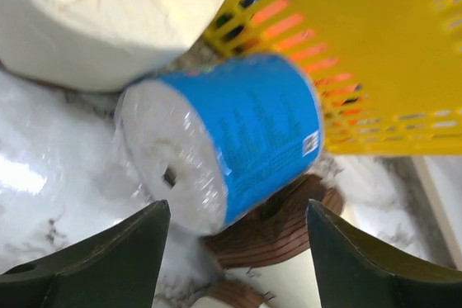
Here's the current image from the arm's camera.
If this photo were flipped vertically, which side would the yellow basket at pixel x=403, y=49 be on, left or right? Answer: right
Suppose a robot drags the yellow basket at pixel x=403, y=49 a little to the right. Relative to the image, is that toward the centre or away from the centre? Answer: away from the centre
